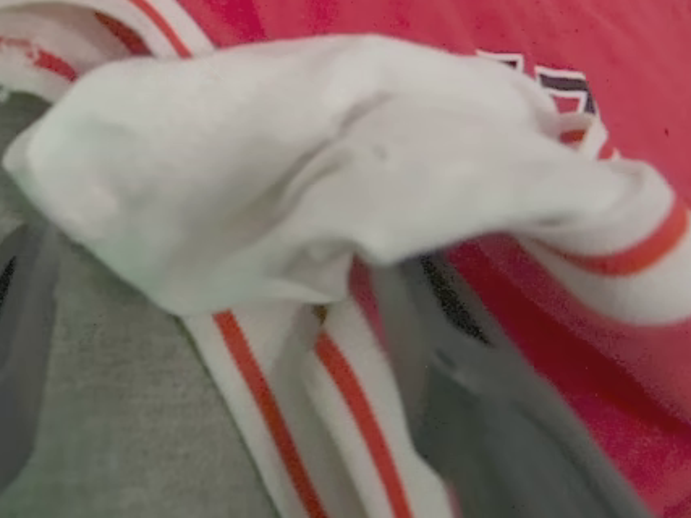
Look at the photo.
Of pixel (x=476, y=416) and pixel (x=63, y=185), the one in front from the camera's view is pixel (x=476, y=416).
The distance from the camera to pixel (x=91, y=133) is 0.102 m.
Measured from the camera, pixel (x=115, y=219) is 0.108 m away.
